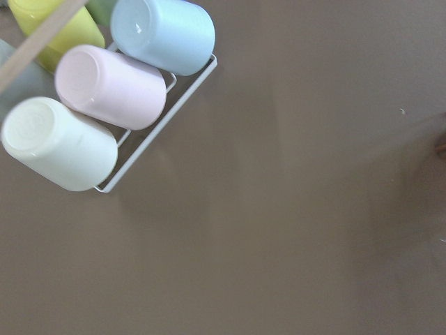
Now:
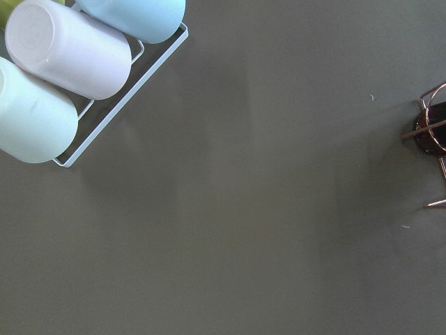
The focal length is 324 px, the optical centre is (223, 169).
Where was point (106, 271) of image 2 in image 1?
[147, 293]
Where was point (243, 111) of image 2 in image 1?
[272, 132]
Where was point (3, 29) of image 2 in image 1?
[53, 74]
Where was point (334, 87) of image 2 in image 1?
[362, 104]
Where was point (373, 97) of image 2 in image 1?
[403, 111]
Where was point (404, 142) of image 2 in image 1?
[439, 154]
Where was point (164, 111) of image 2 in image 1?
[196, 136]
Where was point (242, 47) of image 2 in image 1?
[269, 71]
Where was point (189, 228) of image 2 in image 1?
[225, 249]
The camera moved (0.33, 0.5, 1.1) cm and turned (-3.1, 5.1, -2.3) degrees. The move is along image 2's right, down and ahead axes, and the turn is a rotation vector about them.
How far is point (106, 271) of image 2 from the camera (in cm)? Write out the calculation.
In image 1: (147, 293)
Lens distortion: small
Without the rotation = (147, 293) rotated by (3.1, -5.1, 2.3) degrees = (113, 272)
Parallax in x = 113 - 106 = 7 px, too small to triangulate
Estimated depth ≈ 37.3 cm
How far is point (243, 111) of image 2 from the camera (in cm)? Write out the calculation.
In image 1: (272, 132)
Lens distortion: small
Without the rotation = (272, 132) rotated by (3.1, -5.1, 2.3) degrees = (245, 116)
Parallax in y = 116 - 111 = 5 px, too small to triangulate
Estimated depth ≈ 40.2 cm
